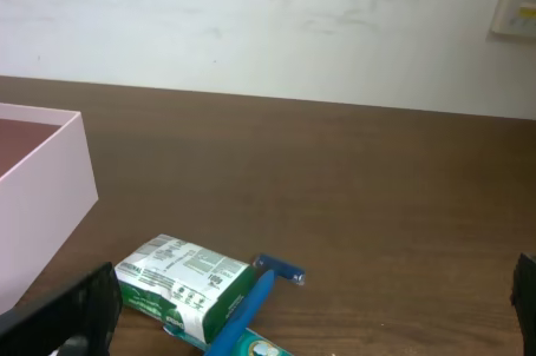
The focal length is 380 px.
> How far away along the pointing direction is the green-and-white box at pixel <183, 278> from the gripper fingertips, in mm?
119 millimeters
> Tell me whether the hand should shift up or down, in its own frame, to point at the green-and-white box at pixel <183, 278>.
down
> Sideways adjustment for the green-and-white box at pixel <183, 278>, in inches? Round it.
3 inches to the left
